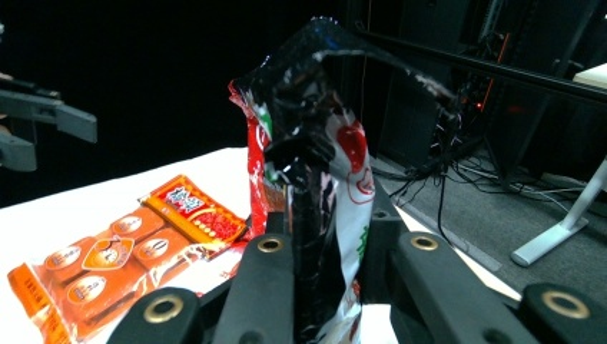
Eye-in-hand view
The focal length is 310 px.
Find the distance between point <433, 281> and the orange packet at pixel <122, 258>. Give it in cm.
~41.8 centimeters.
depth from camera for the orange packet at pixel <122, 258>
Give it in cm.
~38.4 centimeters.
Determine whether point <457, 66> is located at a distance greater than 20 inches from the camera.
Yes.
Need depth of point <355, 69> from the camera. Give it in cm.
~146.3 centimeters.
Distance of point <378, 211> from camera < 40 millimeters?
No.
